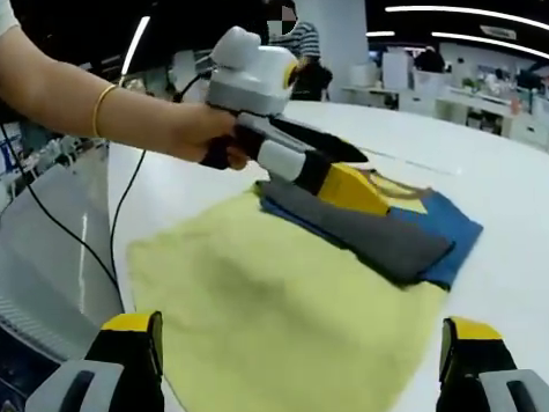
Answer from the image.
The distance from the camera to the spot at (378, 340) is 17 centimetres.
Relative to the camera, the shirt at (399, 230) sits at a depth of 27 centimetres.
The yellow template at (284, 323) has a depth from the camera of 20 centimetres.
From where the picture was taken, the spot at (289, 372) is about 16 centimetres away.
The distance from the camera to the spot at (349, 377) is 14 centimetres.
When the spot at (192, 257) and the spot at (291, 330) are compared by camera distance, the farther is the spot at (192, 257).
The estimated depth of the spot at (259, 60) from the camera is 18 centimetres.
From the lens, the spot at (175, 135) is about 21 centimetres away.
